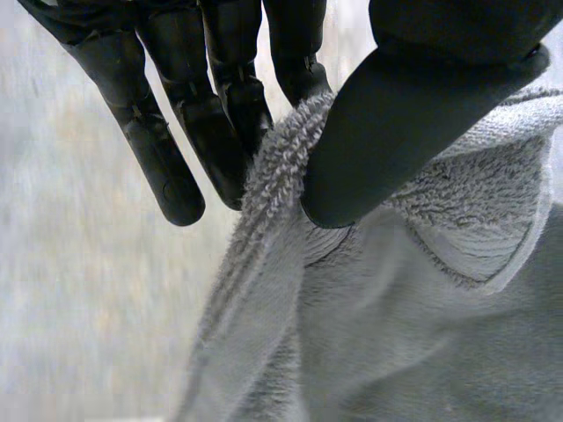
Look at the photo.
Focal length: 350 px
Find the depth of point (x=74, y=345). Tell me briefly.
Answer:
Seen from the camera, point (x=74, y=345) lies at a depth of 0.478 m.
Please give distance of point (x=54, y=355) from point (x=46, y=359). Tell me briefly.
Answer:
The straight-line distance between point (x=54, y=355) and point (x=46, y=359) is 0.010 m.
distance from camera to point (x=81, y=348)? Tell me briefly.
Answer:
The camera sees point (x=81, y=348) at a depth of 0.481 m.
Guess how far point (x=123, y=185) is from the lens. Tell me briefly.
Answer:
Point (x=123, y=185) is at a depth of 0.517 m.
